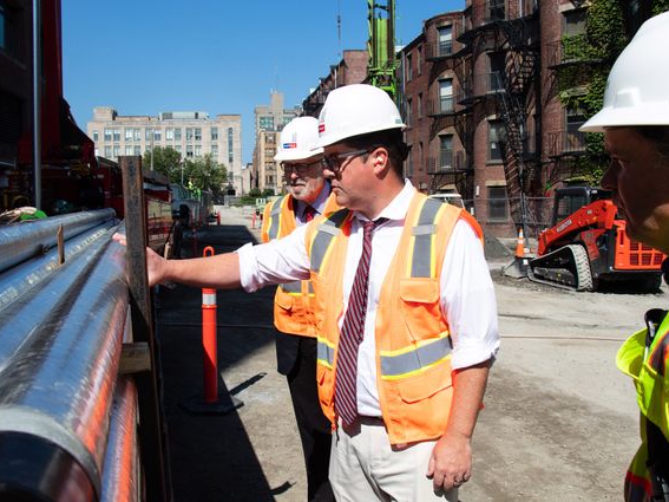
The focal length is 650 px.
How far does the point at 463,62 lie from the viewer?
3714 cm

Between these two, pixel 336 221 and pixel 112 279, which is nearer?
pixel 112 279

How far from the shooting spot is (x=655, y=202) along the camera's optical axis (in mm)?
1422

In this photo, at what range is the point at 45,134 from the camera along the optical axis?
32.2ft

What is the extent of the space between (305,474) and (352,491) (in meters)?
2.09

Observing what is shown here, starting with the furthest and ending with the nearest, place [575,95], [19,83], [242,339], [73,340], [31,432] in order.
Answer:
[575,95], [19,83], [242,339], [73,340], [31,432]

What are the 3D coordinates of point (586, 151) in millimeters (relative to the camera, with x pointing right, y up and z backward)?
(10850, 4258, -27474)

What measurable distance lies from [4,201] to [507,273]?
39.4ft

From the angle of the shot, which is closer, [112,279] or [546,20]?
[112,279]

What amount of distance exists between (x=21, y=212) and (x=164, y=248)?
263cm

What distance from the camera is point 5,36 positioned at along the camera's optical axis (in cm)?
2282

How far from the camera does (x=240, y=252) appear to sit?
2.77 metres

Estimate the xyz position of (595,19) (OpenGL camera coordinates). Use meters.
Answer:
(11.18, 9.91, -27.40)

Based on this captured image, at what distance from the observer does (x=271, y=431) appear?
16.9 ft

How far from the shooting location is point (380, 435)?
2268 millimetres

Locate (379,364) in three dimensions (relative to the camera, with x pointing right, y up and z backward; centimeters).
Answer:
(15, -39, -222)

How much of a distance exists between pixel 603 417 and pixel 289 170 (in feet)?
11.9

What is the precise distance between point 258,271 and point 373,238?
57 centimetres

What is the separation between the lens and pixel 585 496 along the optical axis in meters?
4.07

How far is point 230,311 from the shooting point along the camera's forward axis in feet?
34.1

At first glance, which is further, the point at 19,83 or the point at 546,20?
the point at 546,20

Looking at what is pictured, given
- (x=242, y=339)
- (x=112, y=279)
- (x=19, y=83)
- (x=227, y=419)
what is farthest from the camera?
(x=19, y=83)

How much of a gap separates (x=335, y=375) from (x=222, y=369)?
4747 millimetres
